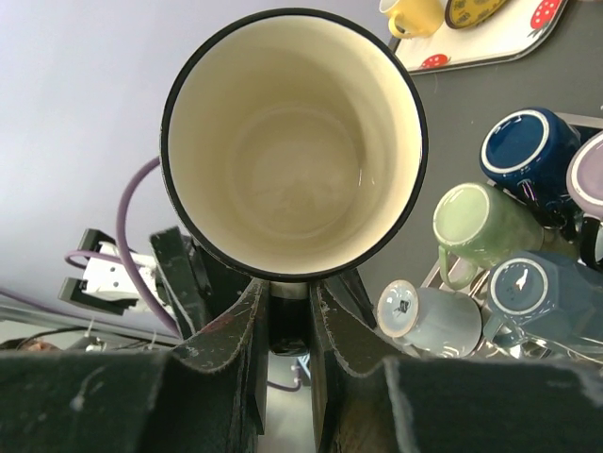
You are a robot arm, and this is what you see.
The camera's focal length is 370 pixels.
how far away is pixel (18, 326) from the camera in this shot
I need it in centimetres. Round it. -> 75 cm
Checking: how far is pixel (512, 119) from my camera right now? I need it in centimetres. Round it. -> 39 cm
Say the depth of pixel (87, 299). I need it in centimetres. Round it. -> 45 cm
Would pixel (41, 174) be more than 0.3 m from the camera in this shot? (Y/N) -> Y
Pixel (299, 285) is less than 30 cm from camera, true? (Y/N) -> Y
